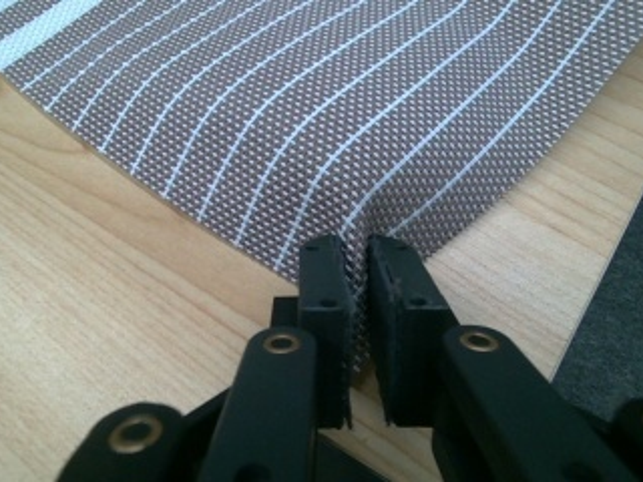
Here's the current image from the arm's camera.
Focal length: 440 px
Find the depth of the point at (15, 290).
=> 11.5cm
Find the depth of the point at (386, 111).
=> 12.4cm
Find the depth of the point at (268, 43).
=> 13.0cm
Find the depth of the point at (465, 448).
=> 6.7cm
